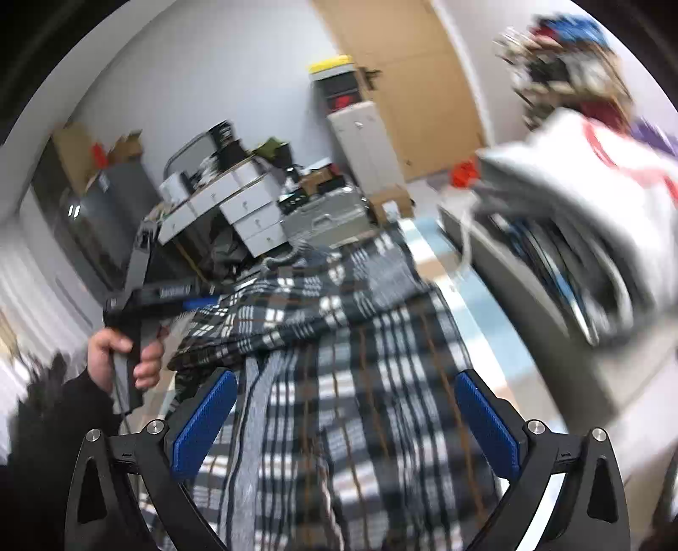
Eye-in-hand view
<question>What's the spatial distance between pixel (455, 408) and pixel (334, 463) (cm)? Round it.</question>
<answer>roughly 12 cm</answer>
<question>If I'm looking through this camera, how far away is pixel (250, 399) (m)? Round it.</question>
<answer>The camera is 0.31 m from pixel (250, 399).</answer>
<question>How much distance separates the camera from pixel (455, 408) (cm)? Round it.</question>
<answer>The camera is 20 cm from pixel (455, 408).</answer>
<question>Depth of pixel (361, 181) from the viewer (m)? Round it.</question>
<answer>1.47 m from the camera.</answer>
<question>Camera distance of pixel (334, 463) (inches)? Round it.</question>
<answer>Estimated at 8 in.</answer>
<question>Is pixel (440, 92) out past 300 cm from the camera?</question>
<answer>No.</answer>
